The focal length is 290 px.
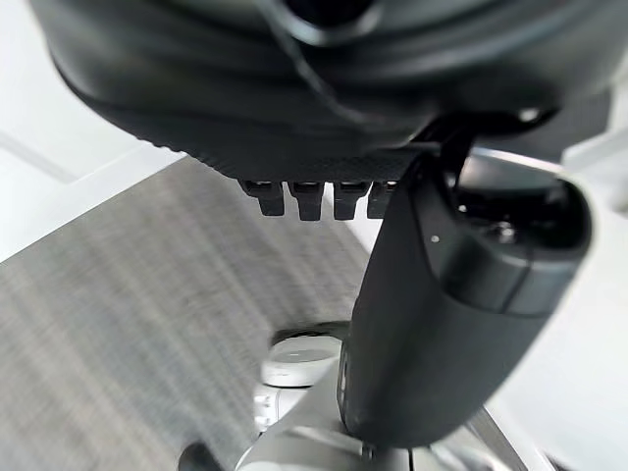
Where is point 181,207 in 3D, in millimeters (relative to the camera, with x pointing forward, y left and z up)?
(616, 309, 91)

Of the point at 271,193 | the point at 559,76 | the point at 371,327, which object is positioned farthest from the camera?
the point at 271,193

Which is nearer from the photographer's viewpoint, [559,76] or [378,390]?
[559,76]

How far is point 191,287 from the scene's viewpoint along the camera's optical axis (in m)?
0.599

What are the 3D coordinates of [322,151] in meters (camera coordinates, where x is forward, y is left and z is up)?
(0.062, 0.001, 0.021)

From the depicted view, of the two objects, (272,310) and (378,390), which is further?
(272,310)

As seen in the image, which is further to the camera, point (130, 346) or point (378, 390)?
point (130, 346)

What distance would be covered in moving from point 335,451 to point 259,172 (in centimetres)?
8.1

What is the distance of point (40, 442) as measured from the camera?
526mm

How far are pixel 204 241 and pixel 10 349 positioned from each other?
16.05 inches

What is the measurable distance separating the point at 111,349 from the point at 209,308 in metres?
0.192

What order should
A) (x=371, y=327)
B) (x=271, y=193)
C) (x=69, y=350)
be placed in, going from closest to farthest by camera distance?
(x=371, y=327), (x=271, y=193), (x=69, y=350)

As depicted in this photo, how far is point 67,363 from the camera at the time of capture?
55.1 centimetres

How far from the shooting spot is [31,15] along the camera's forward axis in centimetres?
28.4

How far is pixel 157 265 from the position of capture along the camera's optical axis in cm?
59.7

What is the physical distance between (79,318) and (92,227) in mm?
180

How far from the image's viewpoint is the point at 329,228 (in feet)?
2.122

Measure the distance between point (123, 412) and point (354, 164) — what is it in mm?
692

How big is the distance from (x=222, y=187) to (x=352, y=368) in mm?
626

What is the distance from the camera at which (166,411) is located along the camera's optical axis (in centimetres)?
55.4

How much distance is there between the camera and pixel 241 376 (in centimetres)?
58.0

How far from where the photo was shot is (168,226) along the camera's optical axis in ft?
1.995

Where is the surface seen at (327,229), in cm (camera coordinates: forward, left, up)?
(64.6, 0.2, 4.8)
